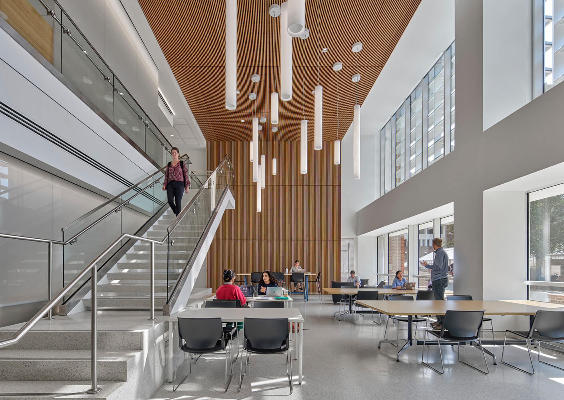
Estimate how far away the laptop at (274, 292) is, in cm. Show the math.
Endpoints: (265, 292), (283, 292)
Real size ≈ 31.3 cm
Size in pixels = 283 - 265 = 18 px
Focal length ≈ 390 px
Depth = focal length * real size / size in pixels = 390 * 31.3 / 18 = 678.2 cm
